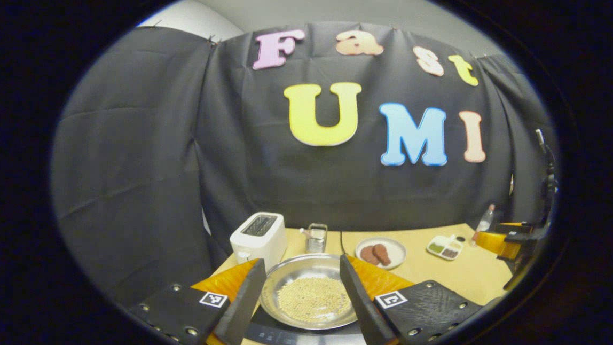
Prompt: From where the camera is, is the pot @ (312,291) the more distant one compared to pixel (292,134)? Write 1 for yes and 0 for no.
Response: 0

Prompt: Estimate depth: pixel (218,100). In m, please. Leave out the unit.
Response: 0.751

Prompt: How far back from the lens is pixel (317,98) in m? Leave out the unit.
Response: 0.705

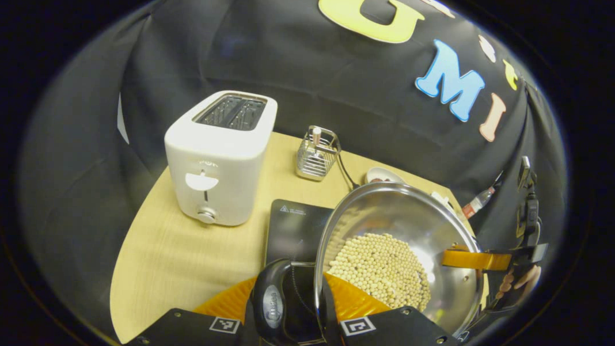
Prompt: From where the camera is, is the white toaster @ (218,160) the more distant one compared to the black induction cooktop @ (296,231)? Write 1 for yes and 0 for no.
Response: 0

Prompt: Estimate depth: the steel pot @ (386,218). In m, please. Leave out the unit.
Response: 0.253

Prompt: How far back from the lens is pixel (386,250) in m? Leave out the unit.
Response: 0.234

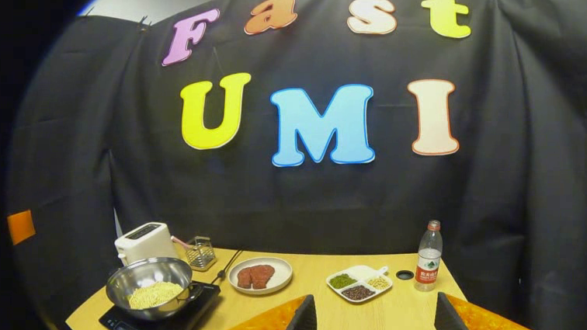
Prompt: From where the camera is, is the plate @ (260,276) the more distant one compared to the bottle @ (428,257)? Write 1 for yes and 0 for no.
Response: 1

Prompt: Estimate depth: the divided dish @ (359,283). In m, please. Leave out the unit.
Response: 0.591

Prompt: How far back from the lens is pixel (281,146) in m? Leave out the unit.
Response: 0.859

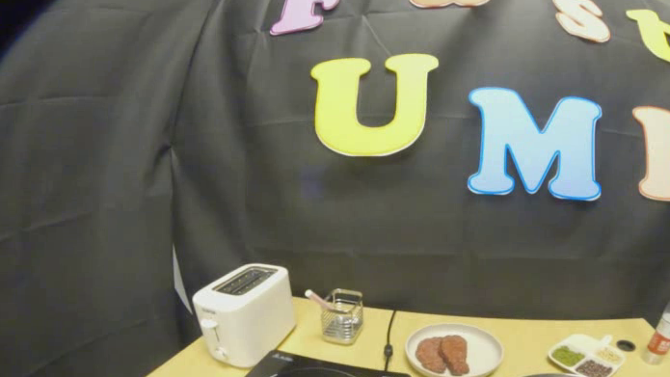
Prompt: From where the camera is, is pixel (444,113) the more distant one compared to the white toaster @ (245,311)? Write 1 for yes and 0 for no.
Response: 1

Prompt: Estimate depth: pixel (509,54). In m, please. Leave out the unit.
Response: 0.698

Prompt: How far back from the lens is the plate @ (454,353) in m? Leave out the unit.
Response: 0.522

